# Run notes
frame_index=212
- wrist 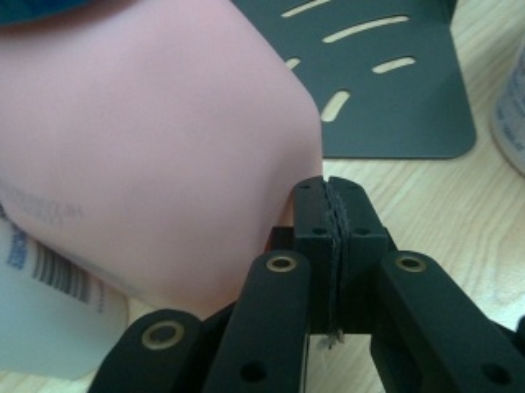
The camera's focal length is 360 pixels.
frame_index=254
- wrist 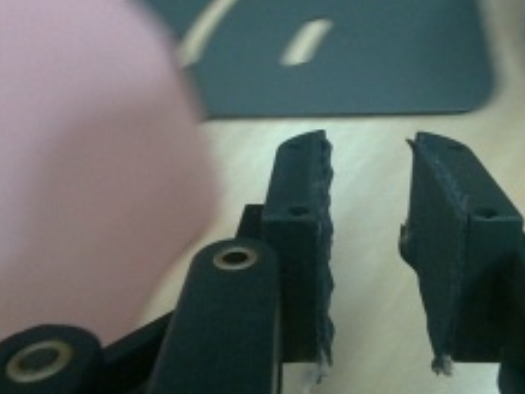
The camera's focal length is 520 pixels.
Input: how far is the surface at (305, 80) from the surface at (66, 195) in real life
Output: My estimate is 9.1 centimeters.
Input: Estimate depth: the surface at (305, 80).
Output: Maybe 17.9 centimeters.
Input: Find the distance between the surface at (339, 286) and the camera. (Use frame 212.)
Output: Maybe 7.9 centimeters.
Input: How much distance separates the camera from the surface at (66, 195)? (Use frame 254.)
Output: 12.3 centimeters.
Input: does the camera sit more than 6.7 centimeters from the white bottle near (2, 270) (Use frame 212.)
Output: Yep
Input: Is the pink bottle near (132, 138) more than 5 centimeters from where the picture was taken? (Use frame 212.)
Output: Yep
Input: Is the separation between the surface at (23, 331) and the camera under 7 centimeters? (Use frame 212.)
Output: Nope
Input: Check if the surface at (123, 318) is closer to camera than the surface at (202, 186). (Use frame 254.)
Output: Yep
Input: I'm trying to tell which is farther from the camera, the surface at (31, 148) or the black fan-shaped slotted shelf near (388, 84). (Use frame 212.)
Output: The more distant is the black fan-shaped slotted shelf near (388, 84).
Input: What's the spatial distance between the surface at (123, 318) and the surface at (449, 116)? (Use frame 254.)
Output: About 11.5 centimeters, straight-line.
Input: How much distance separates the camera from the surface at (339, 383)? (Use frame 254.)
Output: Estimated at 13.2 centimeters.
